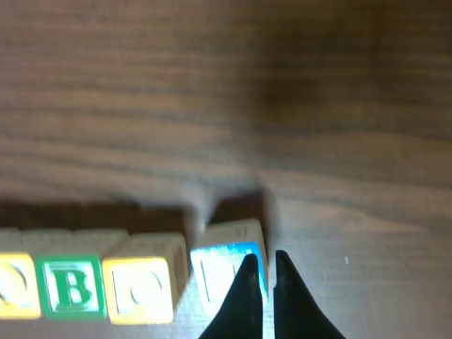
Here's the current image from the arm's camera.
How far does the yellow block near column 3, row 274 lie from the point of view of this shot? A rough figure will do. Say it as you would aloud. Fourteen centimetres.
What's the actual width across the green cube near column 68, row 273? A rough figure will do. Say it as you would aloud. Three centimetres.
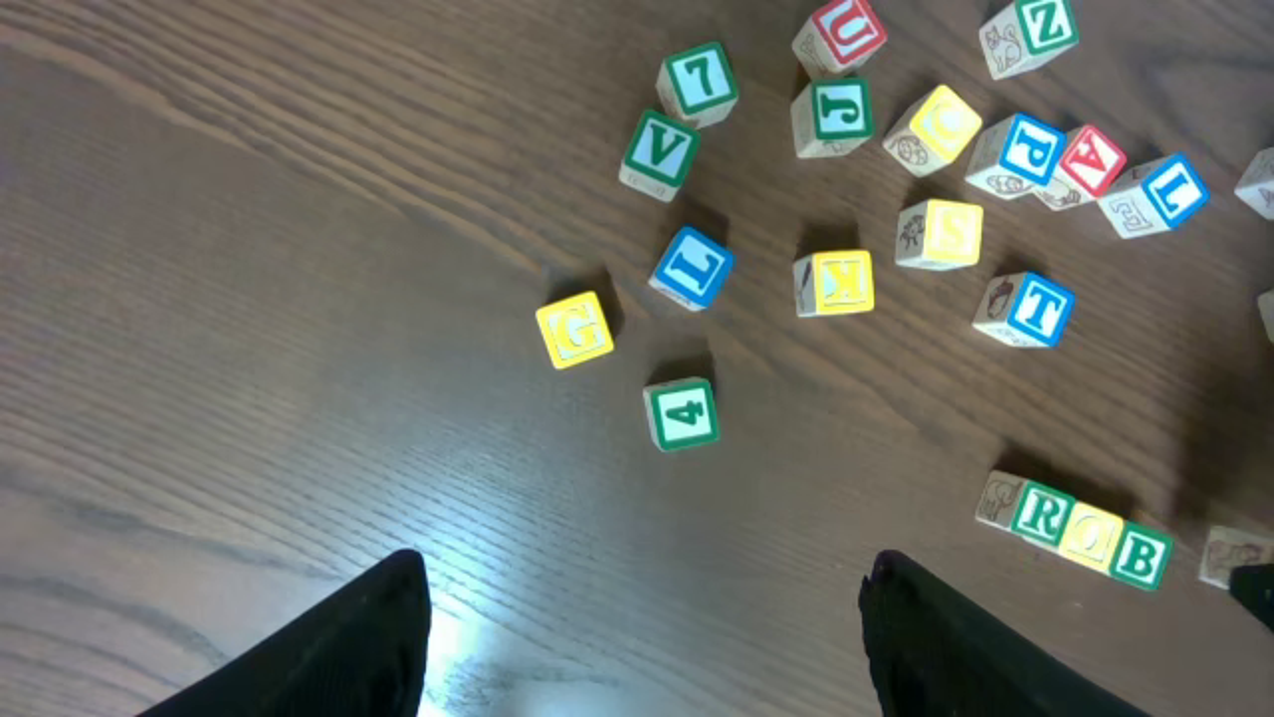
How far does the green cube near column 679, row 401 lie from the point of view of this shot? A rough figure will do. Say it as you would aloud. Thirty-one centimetres.
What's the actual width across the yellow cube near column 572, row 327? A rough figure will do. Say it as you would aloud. Three centimetres.
